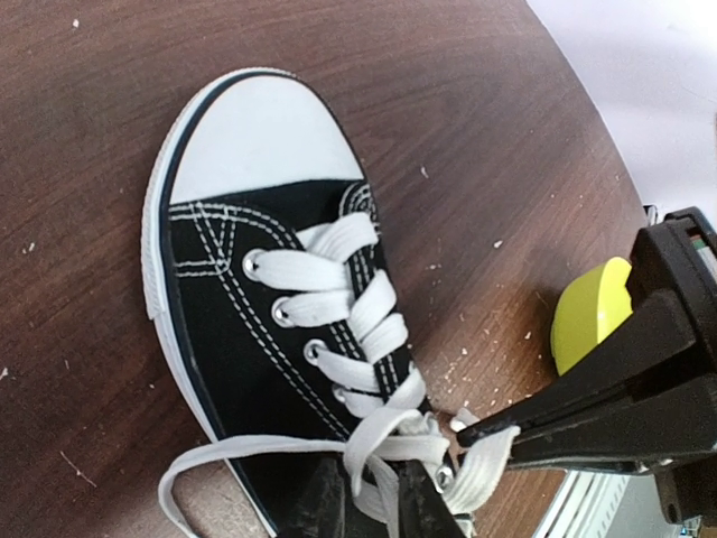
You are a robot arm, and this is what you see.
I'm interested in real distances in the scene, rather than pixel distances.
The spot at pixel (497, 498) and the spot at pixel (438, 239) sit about 0.163 meters from each other.
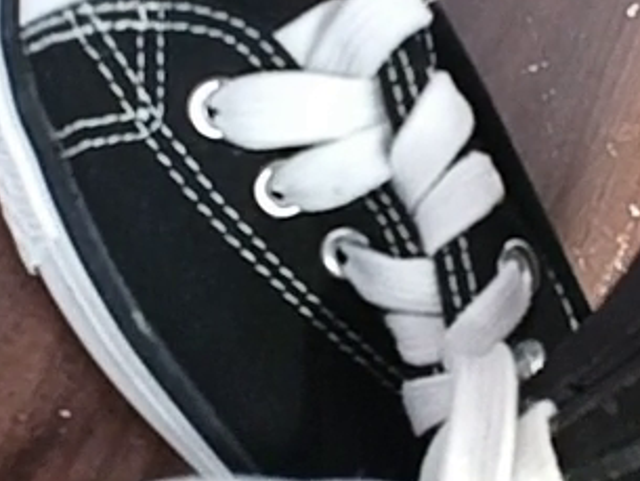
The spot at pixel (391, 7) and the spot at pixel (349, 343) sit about 0.055 meters from each other.
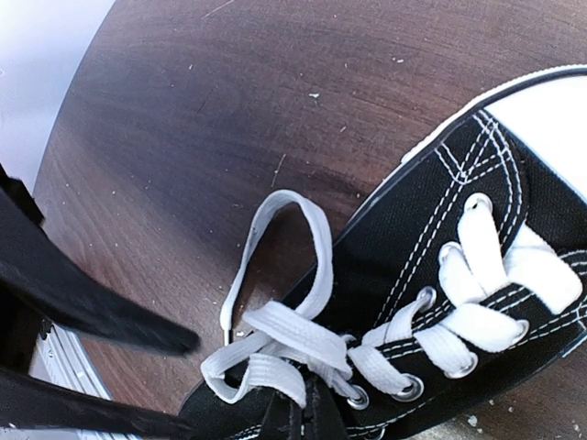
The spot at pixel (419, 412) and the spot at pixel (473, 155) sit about 0.080 meters from each other.
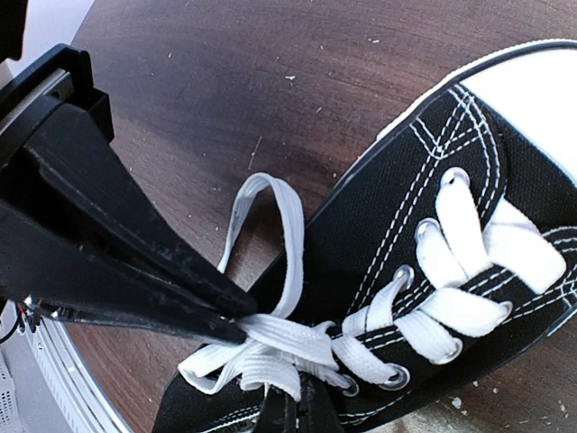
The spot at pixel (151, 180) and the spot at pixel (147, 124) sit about 0.046 meters from each other.
